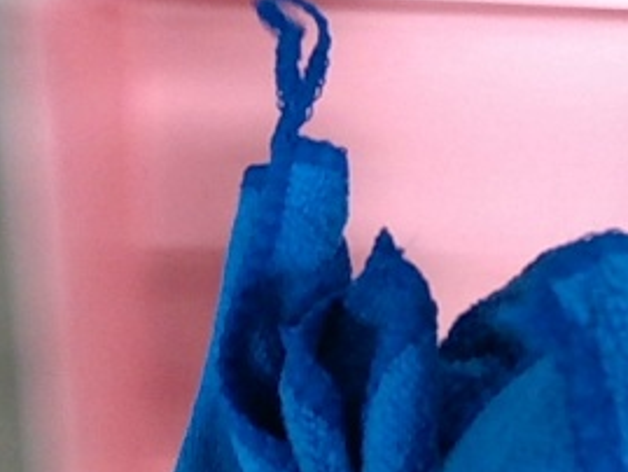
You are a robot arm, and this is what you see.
Prompt: Compare the spot at (52, 61) with the spot at (561, 349): which one is closer to the camera?
Response: spot at (561, 349)

Prompt: Please give distance of the spot at (316, 132) from the spot at (52, 61). Report lengths in cm. Number only.
Response: 9.6

Prompt: The spot at (580, 304) and the spot at (316, 132): which one is nearer to the camera?
Response: spot at (580, 304)

